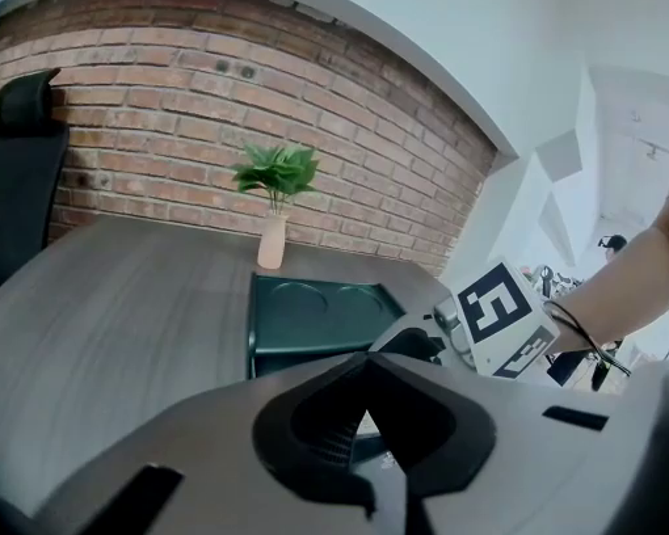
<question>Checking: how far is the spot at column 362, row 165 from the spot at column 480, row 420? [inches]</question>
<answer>26.7 in</answer>
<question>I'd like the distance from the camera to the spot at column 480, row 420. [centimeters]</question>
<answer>4.1 cm</answer>
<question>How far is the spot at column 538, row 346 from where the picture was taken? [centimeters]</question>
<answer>8.7 cm</answer>
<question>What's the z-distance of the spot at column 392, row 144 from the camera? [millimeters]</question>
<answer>584 mm</answer>
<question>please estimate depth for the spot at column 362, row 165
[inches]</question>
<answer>23.6 in</answer>
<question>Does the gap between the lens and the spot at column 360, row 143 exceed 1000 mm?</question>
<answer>nope</answer>
